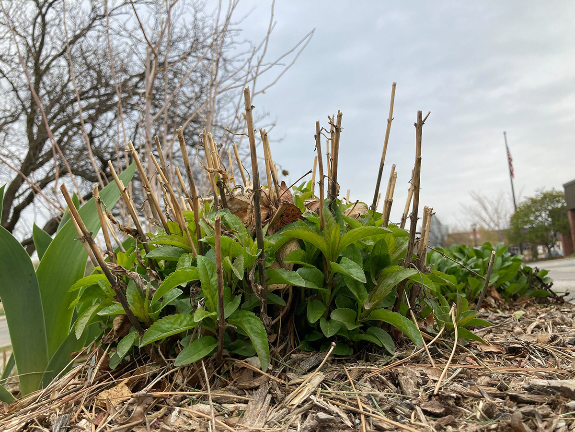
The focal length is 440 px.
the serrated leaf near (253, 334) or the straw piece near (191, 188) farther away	The straw piece
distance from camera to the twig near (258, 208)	42 centimetres
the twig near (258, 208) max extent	23 centimetres
